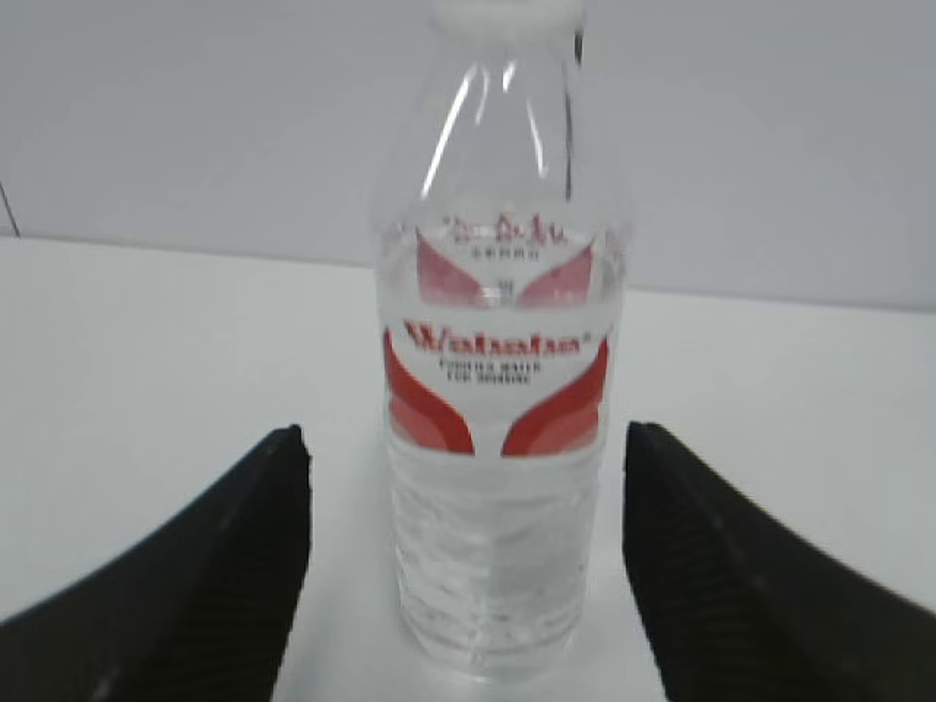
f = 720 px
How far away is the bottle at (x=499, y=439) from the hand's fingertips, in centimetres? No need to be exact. approx. 6 centimetres
